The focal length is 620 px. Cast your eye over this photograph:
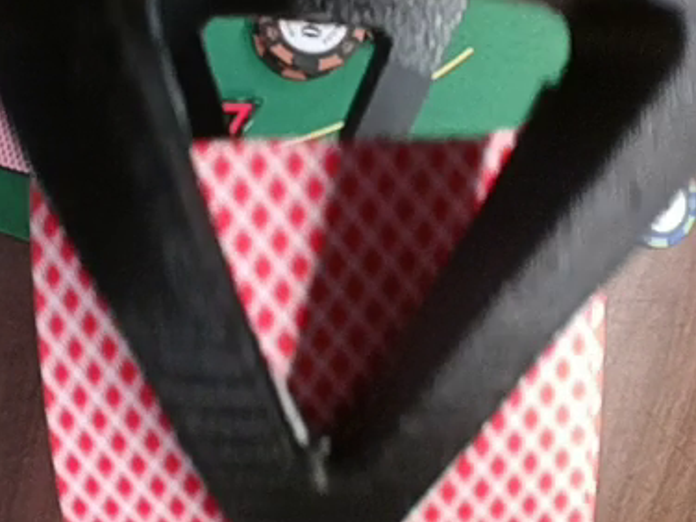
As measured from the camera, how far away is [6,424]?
240 millimetres

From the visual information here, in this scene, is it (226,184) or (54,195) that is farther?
(226,184)

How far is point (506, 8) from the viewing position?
24.3 centimetres

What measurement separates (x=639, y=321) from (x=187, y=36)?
23.1 centimetres

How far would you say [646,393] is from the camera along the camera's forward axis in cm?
26.0

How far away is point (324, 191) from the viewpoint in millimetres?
63

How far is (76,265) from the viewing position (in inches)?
2.42

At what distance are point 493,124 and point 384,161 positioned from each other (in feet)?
0.65

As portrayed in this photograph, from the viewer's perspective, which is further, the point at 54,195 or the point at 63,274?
the point at 63,274

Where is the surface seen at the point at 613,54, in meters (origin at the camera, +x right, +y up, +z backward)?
(0.020, 0.015, -0.042)

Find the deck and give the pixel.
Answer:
[497, 435]

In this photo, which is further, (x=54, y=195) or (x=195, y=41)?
(x=195, y=41)

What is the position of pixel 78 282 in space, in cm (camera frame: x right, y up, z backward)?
(-2.8, -0.3, -6.2)

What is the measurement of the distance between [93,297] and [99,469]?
0.02 m

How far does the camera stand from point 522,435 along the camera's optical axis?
0.07 meters

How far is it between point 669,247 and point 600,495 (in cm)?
11.8

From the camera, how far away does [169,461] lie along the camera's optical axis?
63mm

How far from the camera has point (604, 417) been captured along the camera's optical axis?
259mm
